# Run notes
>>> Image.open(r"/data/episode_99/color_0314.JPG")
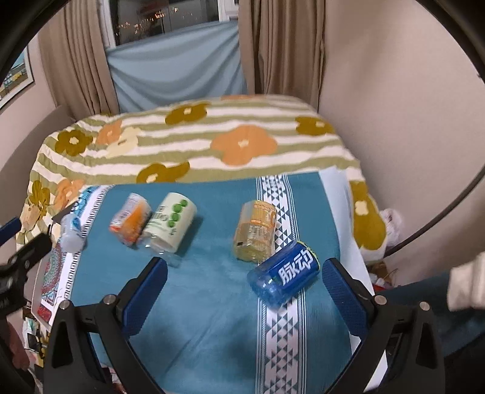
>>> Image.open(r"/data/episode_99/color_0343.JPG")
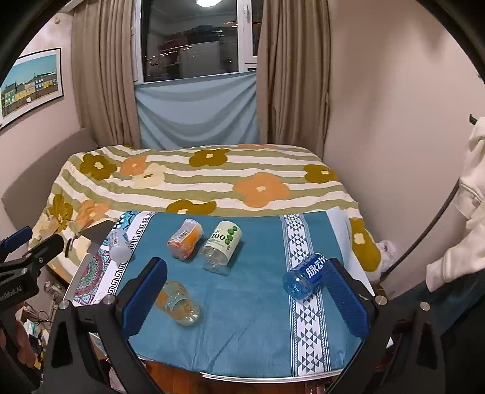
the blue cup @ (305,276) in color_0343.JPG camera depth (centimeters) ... 30.7
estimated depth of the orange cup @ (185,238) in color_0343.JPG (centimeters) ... 39.3
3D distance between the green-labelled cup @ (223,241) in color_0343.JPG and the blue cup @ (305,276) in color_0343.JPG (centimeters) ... 17.7
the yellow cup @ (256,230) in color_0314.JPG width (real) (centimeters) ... 5.7
